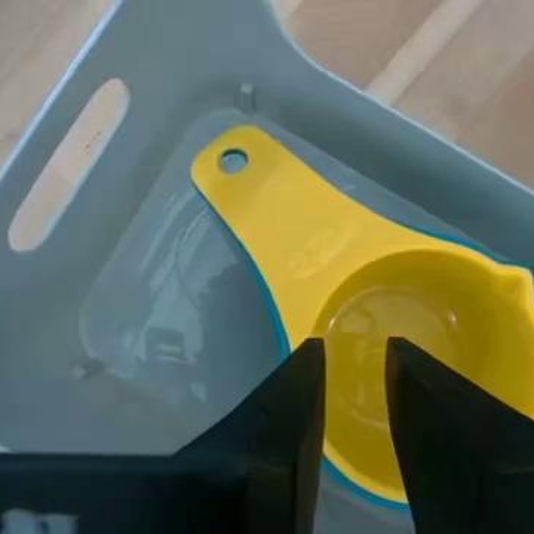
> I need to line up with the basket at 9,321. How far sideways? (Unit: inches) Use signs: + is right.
-4.0
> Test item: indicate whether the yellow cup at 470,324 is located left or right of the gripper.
right
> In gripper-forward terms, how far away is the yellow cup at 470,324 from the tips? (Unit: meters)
0.056
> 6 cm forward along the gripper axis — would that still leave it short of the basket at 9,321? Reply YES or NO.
NO
